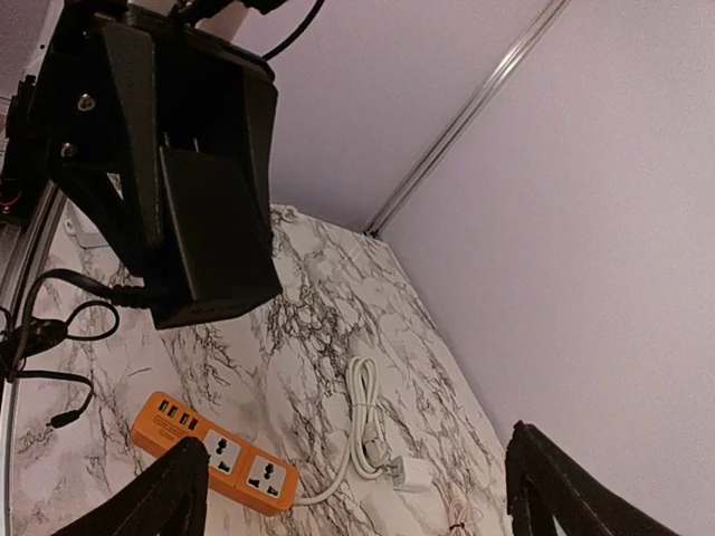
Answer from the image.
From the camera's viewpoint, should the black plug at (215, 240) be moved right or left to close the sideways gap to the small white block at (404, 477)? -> Right.
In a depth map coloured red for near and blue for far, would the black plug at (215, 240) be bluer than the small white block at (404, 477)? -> No.
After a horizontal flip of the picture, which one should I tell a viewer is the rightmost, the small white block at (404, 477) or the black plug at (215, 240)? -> The black plug.
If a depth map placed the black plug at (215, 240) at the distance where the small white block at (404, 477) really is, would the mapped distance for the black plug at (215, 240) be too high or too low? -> Too high.
